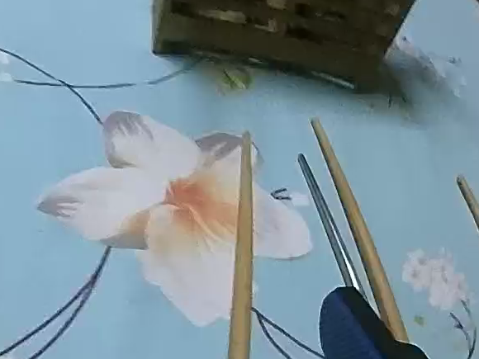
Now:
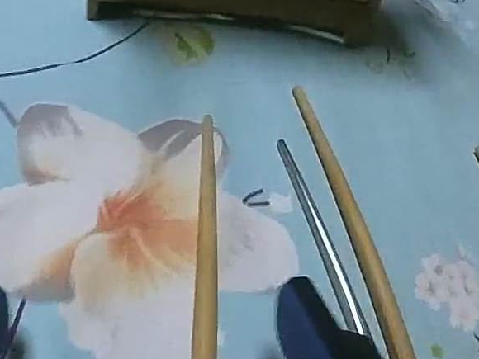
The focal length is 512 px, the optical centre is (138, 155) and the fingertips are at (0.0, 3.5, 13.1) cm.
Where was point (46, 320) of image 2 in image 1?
[126, 261]
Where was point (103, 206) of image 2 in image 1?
[169, 187]
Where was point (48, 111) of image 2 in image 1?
[126, 116]
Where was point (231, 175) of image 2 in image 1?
[263, 176]
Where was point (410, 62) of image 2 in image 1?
[407, 107]
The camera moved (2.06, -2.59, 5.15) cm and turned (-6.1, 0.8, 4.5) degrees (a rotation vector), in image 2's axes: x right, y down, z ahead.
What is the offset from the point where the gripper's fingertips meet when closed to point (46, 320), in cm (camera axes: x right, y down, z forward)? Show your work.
In image 1: (126, 261)
Lens distortion: small
With the camera's turn undone = (126, 261) rotated by (6.1, -0.8, -4.5) degrees = (125, 206)
Disparity in y = 206 - 320 = -114 px
Pixels from centre = 206 - 155 = 51 px
Depth = (focal length × move down - pixels from centre × move ahead) / disparity = (512 × (-2.59) - 51 × 5.15) / (-114) = (-1326.08 - 262.65) / (-114) = -1588.73 / (-114) = 13.9 cm
Right of the camera ≈ -2.6 cm
Down from the camera ≈ 4.7 cm
From the fingertips = (right, down, depth) - fingertips = (-2.6, 4.7, 13.9) - (0.0, 3.5, 13.1) = (-2.6, 1.2, 0.8) cm
Would closing now pinch that exact spot? maybe
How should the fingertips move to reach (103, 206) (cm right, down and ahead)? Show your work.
In image 1: (169, 187)
Lens distortion: small
With the camera's turn undone = (169, 187) rotated by (6.1, -0.8, -4.5) degrees = (162, 130)
Disparity in y = 130 - 206 = -76 px
Pixels from centre = 130 - 155 = -25 px
Depth = (focal length × move down - pixels from centre × move ahead) / disparity = (512 × (-2.59) - (-25) × 5.15) / (-76) = (-1326.08 - (-128.75)) / (-76) = -1197.33 / (-76) = 15.8 cm
Right of the camera = (x - centre x) × depth / focal length = (103 - 138) × 15.8 / 512 = -1.1 cm
Down from the camera = (y - centre y) × depth / focal length = (206 - 155) × 15.8 / 512 = 1.6 cm
From the fingertips = (right, down, depth) - fingertips = (-1.1, 1.6, 15.8) - (0.0, 3.5, 13.1) = (-1.1, -1.9, 2.7) cm
Would closing now pinch that exact spot? no
